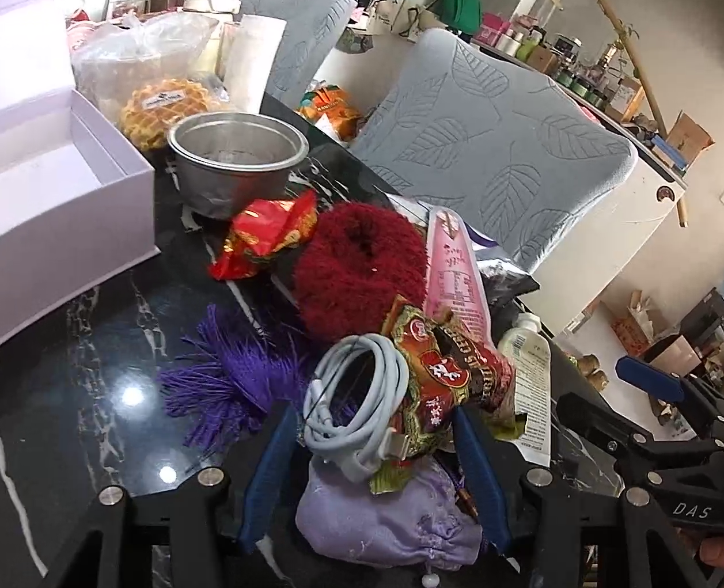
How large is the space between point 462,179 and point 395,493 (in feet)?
1.668

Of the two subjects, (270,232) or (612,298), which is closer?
(270,232)

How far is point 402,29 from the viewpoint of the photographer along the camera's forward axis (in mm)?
1822

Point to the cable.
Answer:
[356, 410]

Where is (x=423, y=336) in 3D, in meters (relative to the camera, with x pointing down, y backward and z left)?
(0.016, -0.131, -0.023)

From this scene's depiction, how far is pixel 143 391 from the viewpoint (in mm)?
133

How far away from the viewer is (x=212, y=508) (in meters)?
0.060

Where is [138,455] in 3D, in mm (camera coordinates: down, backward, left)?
(65, -114, 93)

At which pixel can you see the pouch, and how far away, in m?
(390, 520), 0.101 m

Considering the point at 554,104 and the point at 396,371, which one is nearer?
the point at 396,371

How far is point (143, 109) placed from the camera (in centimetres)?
22.8

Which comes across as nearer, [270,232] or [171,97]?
[270,232]

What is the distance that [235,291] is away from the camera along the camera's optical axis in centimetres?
19.2

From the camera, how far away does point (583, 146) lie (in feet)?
1.364

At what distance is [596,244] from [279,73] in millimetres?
1335

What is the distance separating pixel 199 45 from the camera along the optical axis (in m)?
0.273

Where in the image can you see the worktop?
(56, 387)

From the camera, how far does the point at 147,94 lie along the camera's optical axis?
0.778 feet

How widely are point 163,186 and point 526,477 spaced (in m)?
0.284

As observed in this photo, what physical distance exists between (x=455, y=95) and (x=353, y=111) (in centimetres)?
159.0
